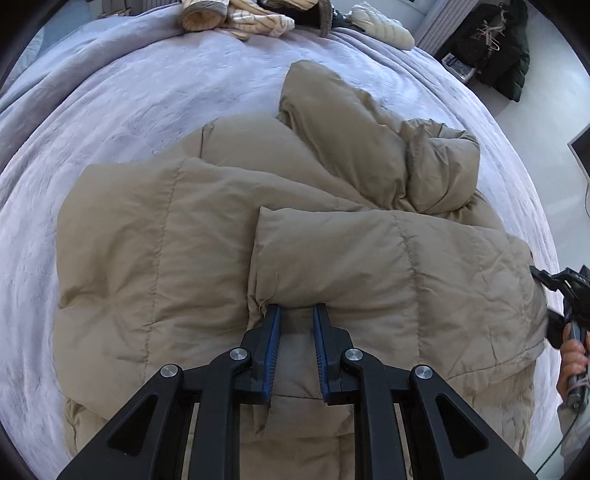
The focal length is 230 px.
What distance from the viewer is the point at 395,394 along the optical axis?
62mm

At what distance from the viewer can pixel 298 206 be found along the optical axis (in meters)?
0.128

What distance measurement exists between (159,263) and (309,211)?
0.086 meters

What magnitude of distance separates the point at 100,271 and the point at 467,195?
32.2 cm

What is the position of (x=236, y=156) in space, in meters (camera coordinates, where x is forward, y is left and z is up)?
(0.133, 0.038, 0.061)

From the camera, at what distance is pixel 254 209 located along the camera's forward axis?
0.119 meters

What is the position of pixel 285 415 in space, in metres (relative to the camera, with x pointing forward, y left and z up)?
(0.093, 0.005, -0.080)

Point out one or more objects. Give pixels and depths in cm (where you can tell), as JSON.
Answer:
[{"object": "lilac bed cover", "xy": [147, 92], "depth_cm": 19.7}, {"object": "cream cushion", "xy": [383, 27]}, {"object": "dark coat", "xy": [511, 58]}, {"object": "tan puffer jacket", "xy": [184, 240], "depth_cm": 10.8}]

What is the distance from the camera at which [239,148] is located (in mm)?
135

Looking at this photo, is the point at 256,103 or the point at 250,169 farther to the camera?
the point at 256,103

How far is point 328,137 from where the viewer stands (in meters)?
0.150

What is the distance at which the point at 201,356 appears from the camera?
101 mm

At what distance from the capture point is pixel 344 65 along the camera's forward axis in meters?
0.324

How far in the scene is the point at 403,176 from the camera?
0.561ft

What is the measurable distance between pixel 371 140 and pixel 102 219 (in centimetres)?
19.0

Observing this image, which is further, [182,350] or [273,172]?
[273,172]

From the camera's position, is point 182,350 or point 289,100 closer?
point 182,350

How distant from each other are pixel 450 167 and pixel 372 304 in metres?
0.169
